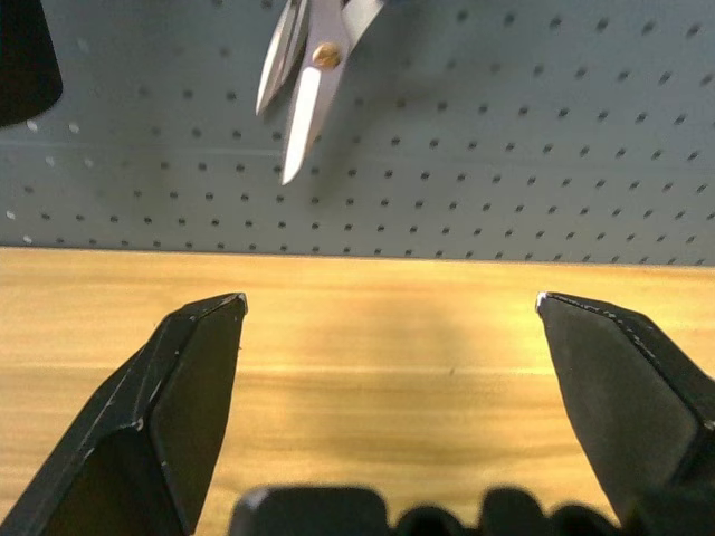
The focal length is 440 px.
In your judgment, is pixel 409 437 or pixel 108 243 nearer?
pixel 409 437

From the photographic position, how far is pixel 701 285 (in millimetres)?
329

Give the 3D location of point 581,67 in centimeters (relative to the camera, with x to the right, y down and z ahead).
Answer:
(12.1, -10.9, 23.3)

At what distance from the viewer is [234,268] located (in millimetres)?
313

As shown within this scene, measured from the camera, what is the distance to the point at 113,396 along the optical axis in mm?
64

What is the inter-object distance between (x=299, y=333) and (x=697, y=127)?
274 mm

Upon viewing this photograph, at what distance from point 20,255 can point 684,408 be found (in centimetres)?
39.1

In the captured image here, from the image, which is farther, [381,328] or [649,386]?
[381,328]

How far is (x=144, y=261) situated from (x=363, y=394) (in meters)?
0.185

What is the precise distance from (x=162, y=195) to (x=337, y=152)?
127 millimetres

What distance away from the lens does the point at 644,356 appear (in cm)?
7.0

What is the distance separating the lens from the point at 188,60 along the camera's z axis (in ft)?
0.756

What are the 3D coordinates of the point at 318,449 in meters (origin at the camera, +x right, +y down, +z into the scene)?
(-0.020, 0.097, 0.235)

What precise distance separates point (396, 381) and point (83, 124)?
0.242 m

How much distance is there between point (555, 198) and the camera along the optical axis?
300mm

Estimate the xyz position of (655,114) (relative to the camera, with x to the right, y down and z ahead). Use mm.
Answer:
(176, -92, 254)

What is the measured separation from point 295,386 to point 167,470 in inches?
7.73

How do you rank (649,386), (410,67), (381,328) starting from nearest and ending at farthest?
1. (649,386)
2. (410,67)
3. (381,328)

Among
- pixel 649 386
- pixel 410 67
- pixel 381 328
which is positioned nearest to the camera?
pixel 649 386

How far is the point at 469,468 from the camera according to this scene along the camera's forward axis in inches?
9.13

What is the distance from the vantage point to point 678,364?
0.224ft

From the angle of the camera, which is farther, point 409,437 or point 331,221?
point 331,221

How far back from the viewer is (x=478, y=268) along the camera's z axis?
0.319m
